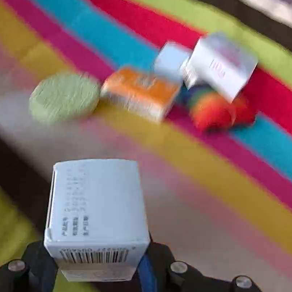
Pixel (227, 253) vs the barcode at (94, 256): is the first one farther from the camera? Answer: Yep.
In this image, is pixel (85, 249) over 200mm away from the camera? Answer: Nope.
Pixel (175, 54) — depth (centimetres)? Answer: Approx. 25.8cm.
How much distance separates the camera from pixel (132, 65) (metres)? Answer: Approx. 0.288m.
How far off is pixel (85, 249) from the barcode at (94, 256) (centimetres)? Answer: Approx. 0.9cm.
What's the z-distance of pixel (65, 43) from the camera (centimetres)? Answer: Approx. 27.1cm.
